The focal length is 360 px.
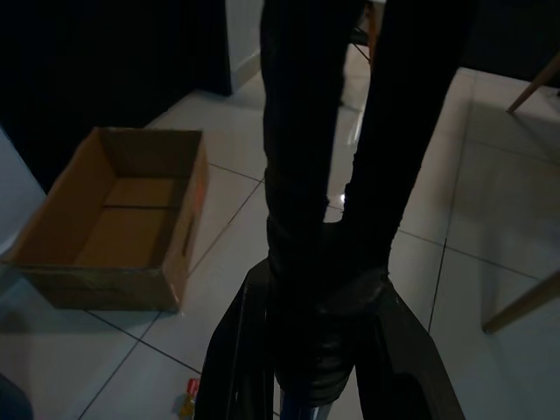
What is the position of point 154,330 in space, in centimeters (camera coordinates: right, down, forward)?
(-27.3, 26.8, 77.3)

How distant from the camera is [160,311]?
2.621ft

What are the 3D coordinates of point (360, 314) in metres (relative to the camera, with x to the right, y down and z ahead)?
(0.015, 0.020, 0.065)

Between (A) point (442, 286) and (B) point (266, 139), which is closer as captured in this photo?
(B) point (266, 139)

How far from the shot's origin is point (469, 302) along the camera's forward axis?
2.785 ft

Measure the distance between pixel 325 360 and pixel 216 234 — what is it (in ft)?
2.93

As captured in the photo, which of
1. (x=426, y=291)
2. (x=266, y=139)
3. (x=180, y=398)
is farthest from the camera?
(x=426, y=291)

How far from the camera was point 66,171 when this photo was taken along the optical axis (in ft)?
2.69

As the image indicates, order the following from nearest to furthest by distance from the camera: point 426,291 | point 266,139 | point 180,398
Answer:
point 266,139 < point 180,398 < point 426,291

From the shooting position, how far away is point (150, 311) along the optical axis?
0.80 m

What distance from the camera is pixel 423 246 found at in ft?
3.12

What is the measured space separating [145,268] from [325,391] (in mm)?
653

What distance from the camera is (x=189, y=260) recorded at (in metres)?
0.87

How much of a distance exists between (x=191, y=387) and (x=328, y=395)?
670 mm

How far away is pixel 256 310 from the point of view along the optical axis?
74 mm

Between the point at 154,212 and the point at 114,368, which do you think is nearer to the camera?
the point at 114,368

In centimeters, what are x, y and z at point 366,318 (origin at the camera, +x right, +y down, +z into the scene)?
(1.7, 2.1, 6.8)

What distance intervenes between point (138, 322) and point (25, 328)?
0.787 ft

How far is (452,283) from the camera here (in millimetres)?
878

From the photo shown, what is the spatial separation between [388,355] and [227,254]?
33.79 inches

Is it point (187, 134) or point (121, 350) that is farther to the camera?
point (187, 134)

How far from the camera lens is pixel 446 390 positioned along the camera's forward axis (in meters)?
0.06

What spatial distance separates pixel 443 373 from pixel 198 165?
868mm
